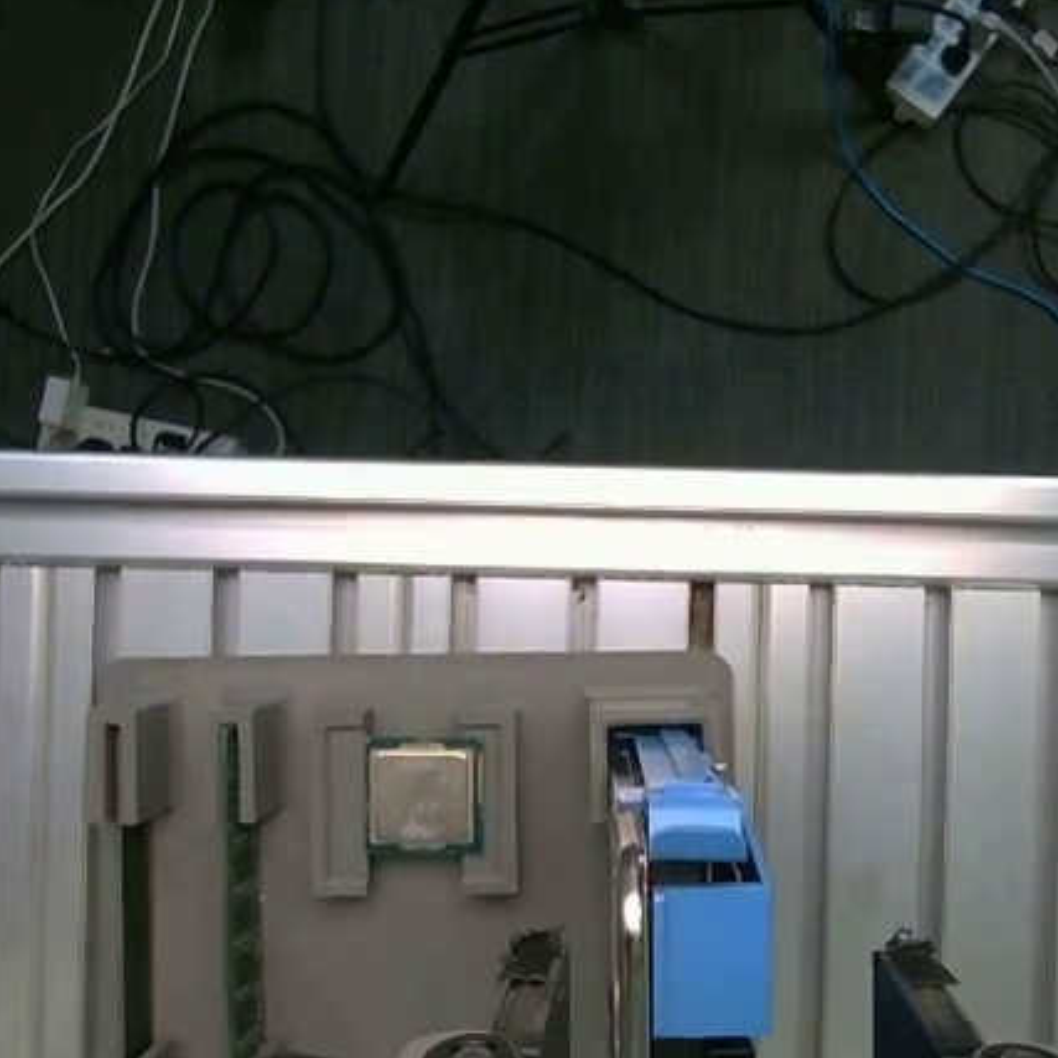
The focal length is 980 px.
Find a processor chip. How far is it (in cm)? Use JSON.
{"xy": [422, 781], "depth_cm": 30.6}
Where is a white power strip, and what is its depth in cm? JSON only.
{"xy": [930, 78], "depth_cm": 113.9}
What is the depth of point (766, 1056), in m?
0.327
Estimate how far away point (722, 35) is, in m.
1.157
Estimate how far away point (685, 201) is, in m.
1.158
